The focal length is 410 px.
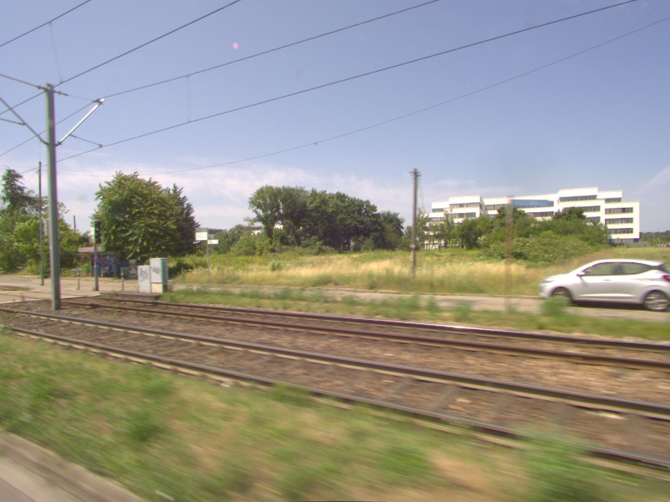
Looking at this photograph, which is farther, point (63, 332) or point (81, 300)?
point (81, 300)

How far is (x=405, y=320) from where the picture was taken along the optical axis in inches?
419

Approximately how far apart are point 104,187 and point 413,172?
83.3 feet

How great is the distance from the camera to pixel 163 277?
56.0ft

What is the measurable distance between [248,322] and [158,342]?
2370 millimetres

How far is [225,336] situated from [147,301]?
26.5 feet

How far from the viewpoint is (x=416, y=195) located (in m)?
20.6

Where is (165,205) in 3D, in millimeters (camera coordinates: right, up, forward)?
(-13463, 3451, 32692)

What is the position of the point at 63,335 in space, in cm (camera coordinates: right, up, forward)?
(-560, -169, 847)

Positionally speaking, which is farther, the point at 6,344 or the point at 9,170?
the point at 9,170

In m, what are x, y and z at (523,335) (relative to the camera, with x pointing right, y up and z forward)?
(3.82, -1.65, 8.29)

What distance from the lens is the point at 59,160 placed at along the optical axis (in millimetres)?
14187

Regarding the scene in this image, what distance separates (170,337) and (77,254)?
35.8 metres

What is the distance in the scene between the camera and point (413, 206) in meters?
20.4

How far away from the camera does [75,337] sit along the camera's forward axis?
8.25 metres

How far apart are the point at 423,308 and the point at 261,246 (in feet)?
199

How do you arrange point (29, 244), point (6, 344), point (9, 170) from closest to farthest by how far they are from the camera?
point (6, 344), point (29, 244), point (9, 170)

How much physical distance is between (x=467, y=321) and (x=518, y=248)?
24.5 meters

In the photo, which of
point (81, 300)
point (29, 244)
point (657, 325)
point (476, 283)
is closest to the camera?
point (657, 325)

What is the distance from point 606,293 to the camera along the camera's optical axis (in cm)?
1249

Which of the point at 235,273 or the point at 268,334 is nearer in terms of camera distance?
the point at 268,334

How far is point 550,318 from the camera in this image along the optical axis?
9411 mm

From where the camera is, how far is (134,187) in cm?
3150
